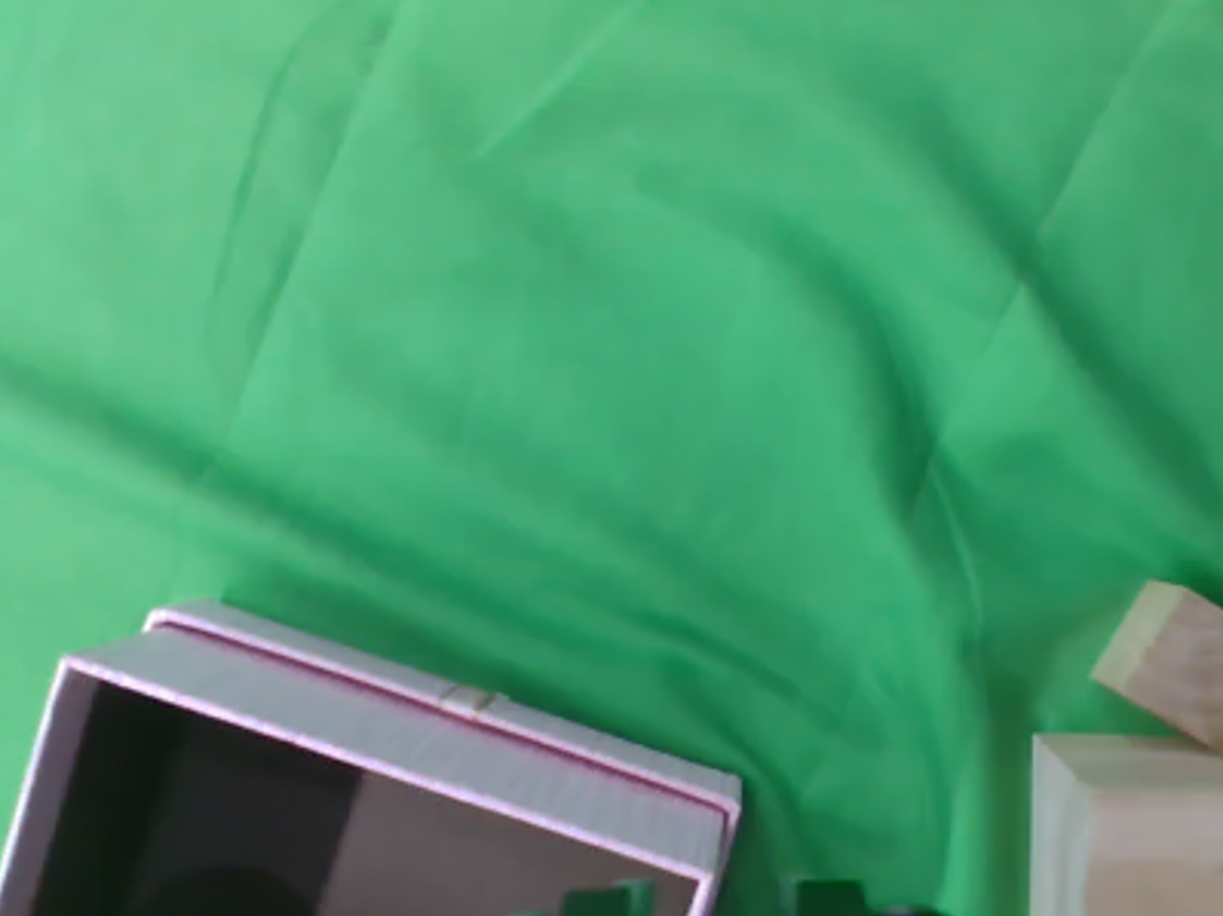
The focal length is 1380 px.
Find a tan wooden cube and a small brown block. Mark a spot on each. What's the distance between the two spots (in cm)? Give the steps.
Tan wooden cube: pixel (1190, 844), depth ≈ 31.3 cm
Small brown block: pixel (1190, 663), depth ≈ 34.3 cm
Offset in the image plane ≈ 3.9 cm
Depth offset = 34.3 − 31.3 = 3.0 cm
Distance = √(offset in the image plane² + depth offset²) = √(3.9² + 3.0²) = 4.9 cm
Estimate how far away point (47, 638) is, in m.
0.37
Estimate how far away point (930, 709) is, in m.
0.37
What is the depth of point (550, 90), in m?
0.37
